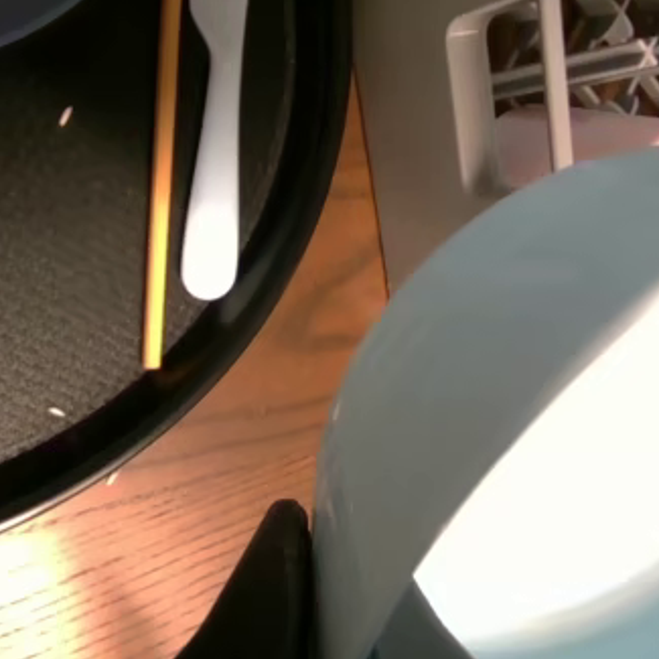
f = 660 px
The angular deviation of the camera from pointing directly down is 31 deg.
